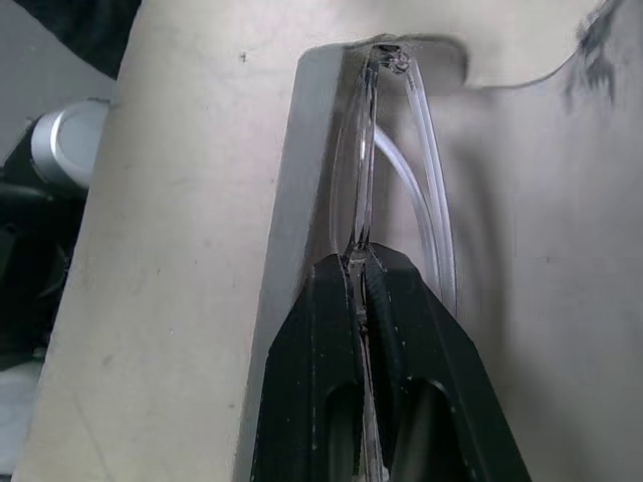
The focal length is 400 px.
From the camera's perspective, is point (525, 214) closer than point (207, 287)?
Yes

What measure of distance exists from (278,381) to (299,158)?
0.062m

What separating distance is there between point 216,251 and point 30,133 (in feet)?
0.970

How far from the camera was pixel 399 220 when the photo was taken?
0.350 feet

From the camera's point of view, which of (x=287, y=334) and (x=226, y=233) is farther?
(x=226, y=233)

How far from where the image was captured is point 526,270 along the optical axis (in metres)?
0.093

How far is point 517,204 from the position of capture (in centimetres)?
9.8

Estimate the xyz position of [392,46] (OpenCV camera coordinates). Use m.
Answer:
(0.021, -0.054, 0.111)

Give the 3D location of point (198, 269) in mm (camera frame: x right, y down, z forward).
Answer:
(-40, 10, 134)

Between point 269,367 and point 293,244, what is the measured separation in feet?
0.132

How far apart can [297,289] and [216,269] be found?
46mm

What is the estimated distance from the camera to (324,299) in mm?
74

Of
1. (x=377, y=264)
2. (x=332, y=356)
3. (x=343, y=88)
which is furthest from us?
(x=343, y=88)

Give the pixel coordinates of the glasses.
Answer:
[364, 192]

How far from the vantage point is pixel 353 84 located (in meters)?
0.110

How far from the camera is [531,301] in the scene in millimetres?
91

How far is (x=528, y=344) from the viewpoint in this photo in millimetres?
89

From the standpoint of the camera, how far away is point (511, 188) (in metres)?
0.100
